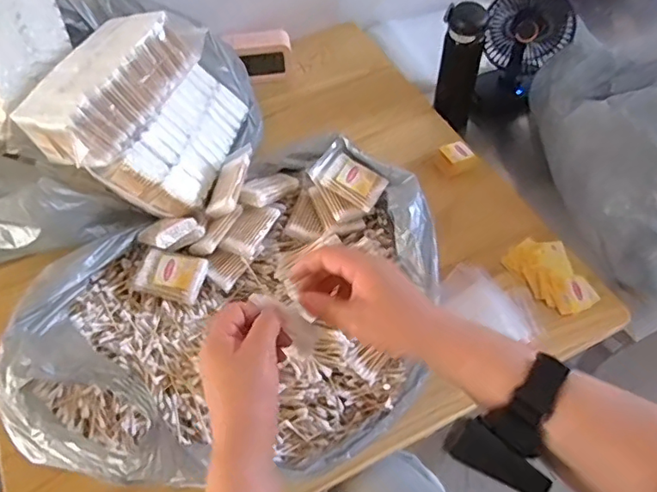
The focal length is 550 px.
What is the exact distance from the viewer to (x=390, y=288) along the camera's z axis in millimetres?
426

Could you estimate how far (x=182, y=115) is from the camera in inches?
27.63

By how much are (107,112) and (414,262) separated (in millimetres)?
387

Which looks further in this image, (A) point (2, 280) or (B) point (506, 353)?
(A) point (2, 280)

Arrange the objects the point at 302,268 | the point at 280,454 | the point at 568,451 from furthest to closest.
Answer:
the point at 280,454
the point at 302,268
the point at 568,451

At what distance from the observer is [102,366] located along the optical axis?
51.9cm

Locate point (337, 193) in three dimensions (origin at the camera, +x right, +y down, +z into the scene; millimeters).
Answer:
(11, -65, 689)

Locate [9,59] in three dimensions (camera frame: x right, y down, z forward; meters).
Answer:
(-0.389, -0.227, 0.664)

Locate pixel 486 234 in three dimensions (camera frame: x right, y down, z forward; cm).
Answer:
(23.3, -1.6, 82.5)

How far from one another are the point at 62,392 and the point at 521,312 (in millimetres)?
553

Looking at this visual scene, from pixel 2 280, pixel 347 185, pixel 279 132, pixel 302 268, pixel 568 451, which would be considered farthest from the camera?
pixel 279 132

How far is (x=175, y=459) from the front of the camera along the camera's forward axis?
496mm

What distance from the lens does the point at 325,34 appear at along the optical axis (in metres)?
1.03

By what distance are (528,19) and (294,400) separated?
747 millimetres

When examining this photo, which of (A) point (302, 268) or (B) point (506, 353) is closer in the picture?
(B) point (506, 353)

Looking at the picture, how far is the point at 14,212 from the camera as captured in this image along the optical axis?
2.034 feet

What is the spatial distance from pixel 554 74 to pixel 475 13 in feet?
0.55

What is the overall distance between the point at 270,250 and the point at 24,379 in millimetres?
314

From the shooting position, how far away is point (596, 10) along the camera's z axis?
1374mm

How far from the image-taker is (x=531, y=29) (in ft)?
3.12

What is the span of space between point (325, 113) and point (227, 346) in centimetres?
72.0

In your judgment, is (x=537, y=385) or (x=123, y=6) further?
(x=123, y=6)

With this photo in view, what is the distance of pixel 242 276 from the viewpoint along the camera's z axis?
0.69m
